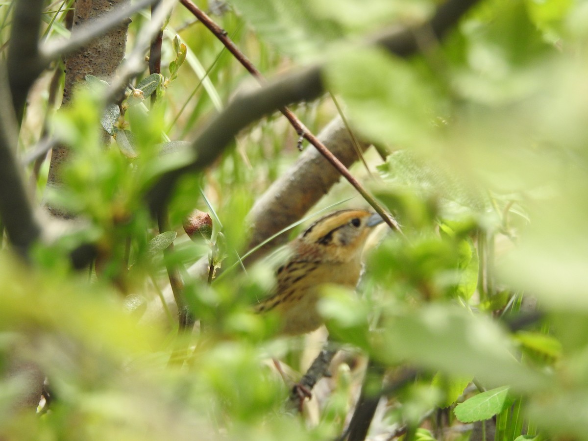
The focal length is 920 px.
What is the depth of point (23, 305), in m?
0.250
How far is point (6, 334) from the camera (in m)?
0.259
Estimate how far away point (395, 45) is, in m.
0.256
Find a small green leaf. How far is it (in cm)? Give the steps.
Location: (484, 405)
Edges: (455, 416), (508, 396)
Apparent size = sqrt((508 - 455)**2 + (416 - 396)**2) = 57 px
True size ~ 2.2 cm
Depth = focal length * true size / apparent size = 920 * 2.2 / 57 = 35.5 cm
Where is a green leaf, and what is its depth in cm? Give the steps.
Location: (455, 346)
Edges: (383, 325), (547, 378)
Apparent size = sqrt((547 - 383)**2 + (378 - 325)**2) = 172 px
True size ~ 4.5 cm
Depth = focal length * true size / apparent size = 920 * 4.5 / 172 = 24.1 cm
